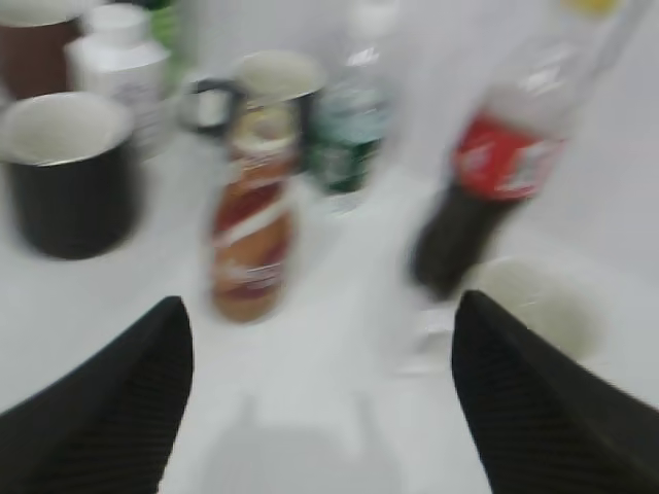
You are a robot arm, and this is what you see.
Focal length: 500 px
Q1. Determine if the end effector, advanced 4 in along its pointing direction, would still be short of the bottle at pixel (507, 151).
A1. yes

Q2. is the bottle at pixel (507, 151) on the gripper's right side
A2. yes

